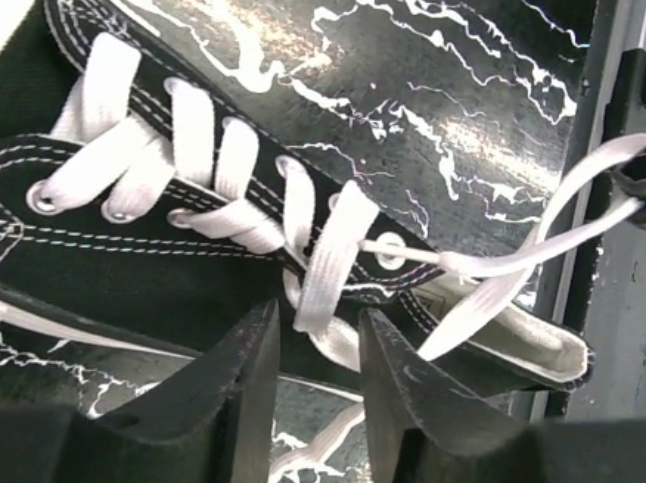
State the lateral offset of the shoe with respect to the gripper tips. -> 5.9 cm left.
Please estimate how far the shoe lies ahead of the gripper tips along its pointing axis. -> 1.3 cm.
